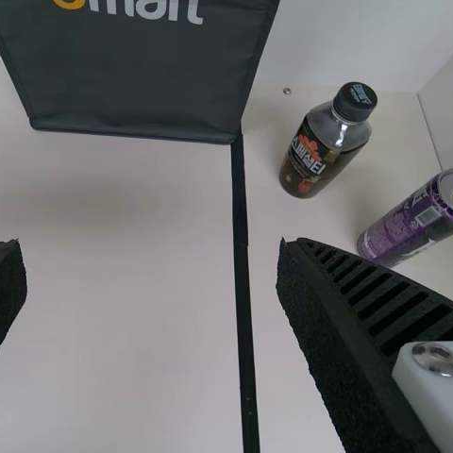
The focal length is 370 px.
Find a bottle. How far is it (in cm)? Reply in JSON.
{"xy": [327, 142], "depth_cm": 40.9}
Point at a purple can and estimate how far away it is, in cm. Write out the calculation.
Pixel: (413, 223)
Opposite edges: (409, 195), (433, 242)
Apparent size = √((433 − 409)² + (242 − 195)²) = 53 px
True size ≈ 5.4 cm
Distance from the camera = focal length × true size ÷ apparent size = 370 × 5.4 ÷ 53 = 37.7 cm
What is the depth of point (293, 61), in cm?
57.5
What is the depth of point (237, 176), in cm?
52.0
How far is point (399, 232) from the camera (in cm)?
40.7
